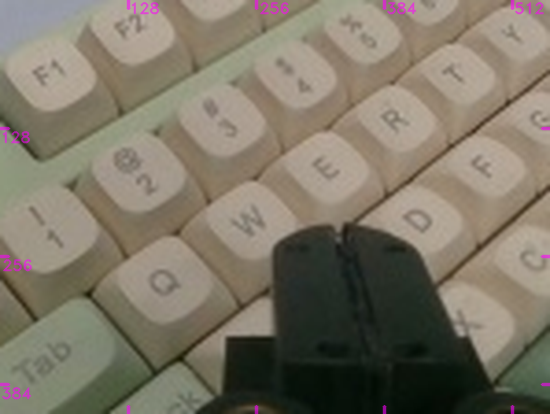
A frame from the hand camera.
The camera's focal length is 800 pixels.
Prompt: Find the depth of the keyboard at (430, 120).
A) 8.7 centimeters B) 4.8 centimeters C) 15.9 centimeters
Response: C

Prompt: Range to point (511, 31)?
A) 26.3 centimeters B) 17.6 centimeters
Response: B

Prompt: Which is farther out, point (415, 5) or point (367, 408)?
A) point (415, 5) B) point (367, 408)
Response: A

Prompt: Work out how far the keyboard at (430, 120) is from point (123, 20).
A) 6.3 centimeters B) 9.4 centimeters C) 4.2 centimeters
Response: A

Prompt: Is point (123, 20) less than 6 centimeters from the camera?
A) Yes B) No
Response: B

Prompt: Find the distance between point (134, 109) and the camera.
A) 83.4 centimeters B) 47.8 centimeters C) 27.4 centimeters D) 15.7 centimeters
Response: D

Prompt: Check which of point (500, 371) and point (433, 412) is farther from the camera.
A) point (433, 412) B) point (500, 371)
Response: B

